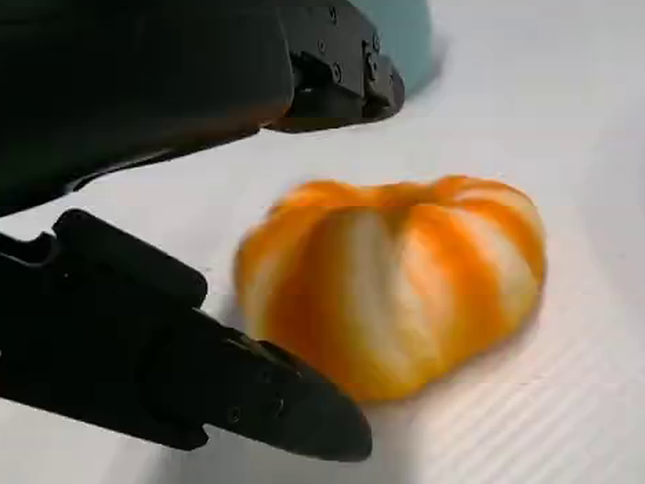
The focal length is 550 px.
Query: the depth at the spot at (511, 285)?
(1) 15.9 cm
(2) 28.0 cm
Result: (1) 15.9 cm
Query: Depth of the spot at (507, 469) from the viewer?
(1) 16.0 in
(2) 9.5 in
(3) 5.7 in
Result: (3) 5.7 in
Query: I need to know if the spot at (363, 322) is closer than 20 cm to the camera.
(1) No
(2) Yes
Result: (2) Yes
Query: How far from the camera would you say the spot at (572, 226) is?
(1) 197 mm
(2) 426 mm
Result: (1) 197 mm
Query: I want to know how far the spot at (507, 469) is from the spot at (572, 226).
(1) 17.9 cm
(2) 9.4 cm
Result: (2) 9.4 cm
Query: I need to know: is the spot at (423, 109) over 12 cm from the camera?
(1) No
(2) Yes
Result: (2) Yes
